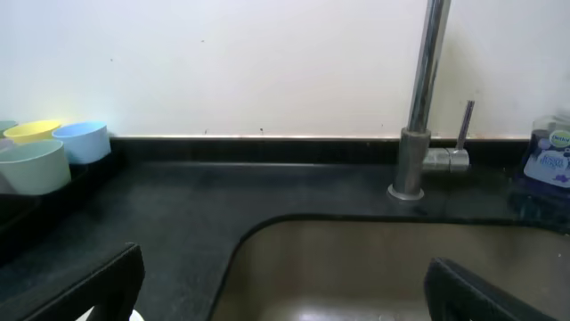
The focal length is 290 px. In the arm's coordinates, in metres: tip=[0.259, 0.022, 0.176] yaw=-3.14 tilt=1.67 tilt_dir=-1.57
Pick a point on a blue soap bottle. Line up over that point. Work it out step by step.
Blue soap bottle: at (548, 152)
Where the gripper would land: below the picture
Error right in the picture ~ 0.295 m
Error up in the picture ~ 0.265 m
Picture right, in the arm's axes = (cos(yaw), sin(yaw)) = (cos(-3.14), sin(-3.14)) = (-1.000, -0.002)
Picture up, in the arm's axes = (-sin(yaw), cos(yaw)) = (0.002, -1.000)
Move = error right * picture right + error up * picture up = 0.295 * (-1.000, -0.002) + 0.265 * (0.002, -1.000) = (-0.294, -0.266) m
Goal = tip + move = (0.259, 0.022) + (-0.294, -0.266) = (-0.035, -0.244) m
Distance to move = sqrt((-0.294)**2 + (-0.266)**2) = 0.396 m
Lined up already (within 0.02 m)? 0.396 >= 0.02, so no
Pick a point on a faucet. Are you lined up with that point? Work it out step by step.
Faucet: at (419, 116)
Where the gripper would land: below the picture
Error right in the picture ~ 0.130 m
Error up in the picture ~ 0.252 m
Picture right, in the arm's axes = (cos(yaw), sin(yaw)) = (cos(-3.14), sin(-3.14)) = (-1.000, -0.002)
Picture up, in the arm's axes = (-sin(yaw), cos(yaw)) = (0.002, -1.000)
Move = error right * picture right + error up * picture up = 0.130 * (-1.000, -0.002) + 0.252 * (0.002, -1.000) = (-0.129, -0.252) m
Goal = tip + move = (0.259, 0.022) + (-0.129, -0.252) = (0.130, -0.230) m
Distance to move = sqrt((-0.129)**2 + (-0.252)**2) = 0.283 m
Lined up (within 0.02 m)? 0.283 >= 0.02, so no
